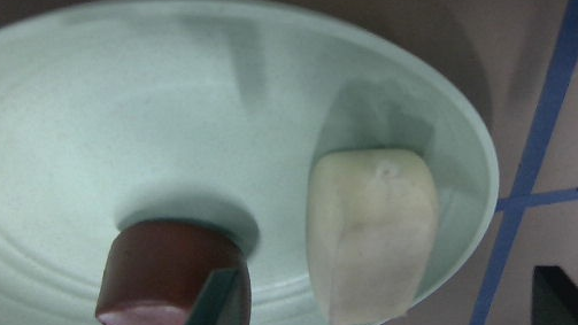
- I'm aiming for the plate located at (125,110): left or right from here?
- left
